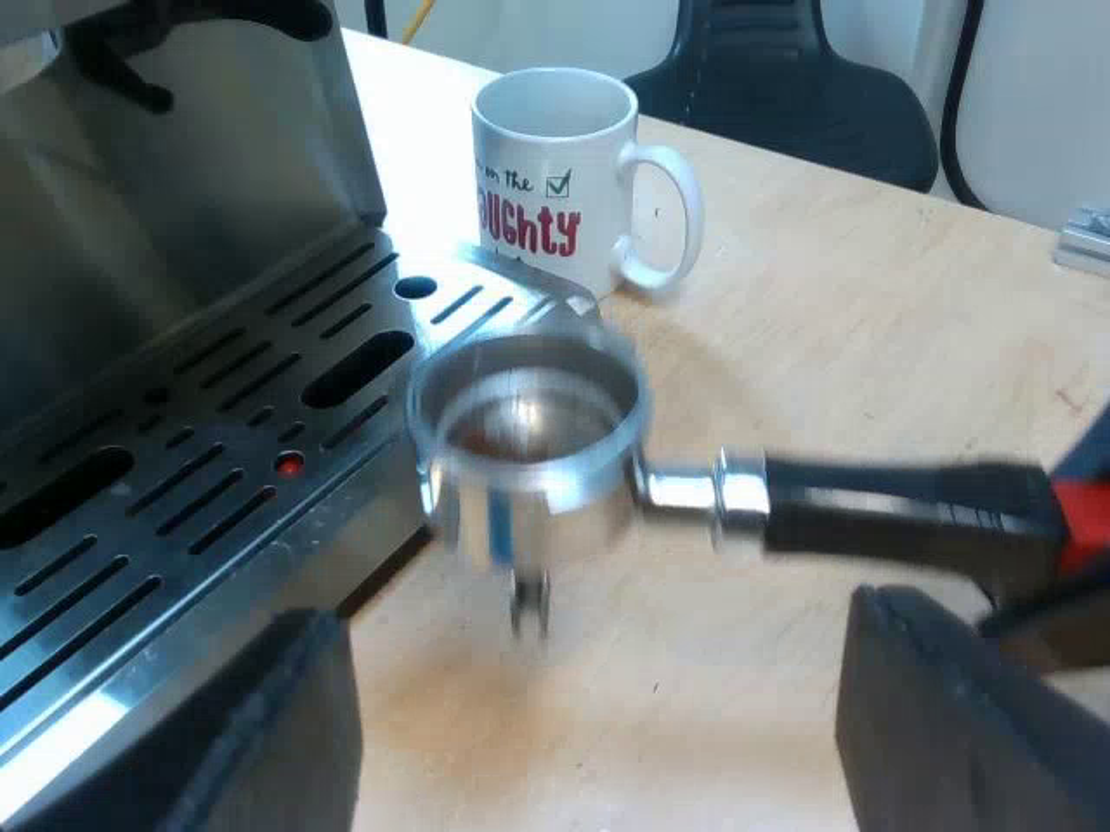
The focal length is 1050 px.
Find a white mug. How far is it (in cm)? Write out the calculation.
Position in the image: (557, 151)
Edge pixels: (477, 189), (693, 173)
Size in the image = √((693 - 477)² + (189 - 173)²) = 217 px
Actual size ≈ 10.7 cm
Depth = focal length · actual size / size in the image = 1050 · 10.7 / 217 = 51.8 cm
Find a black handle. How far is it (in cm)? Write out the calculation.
Position in the image: (984, 520)
Edge pixels: (767, 530), (1067, 532)
Size in the image = √((1067 - 767)² + (532 - 530)²) = 300 px
Actual size ≈ 7.0 cm
Depth = focal length · actual size / size in the image = 1050 · 7.0 / 300 = 24.5 cm
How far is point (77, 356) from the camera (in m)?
0.394
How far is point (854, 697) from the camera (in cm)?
11.6
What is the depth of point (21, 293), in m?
0.367
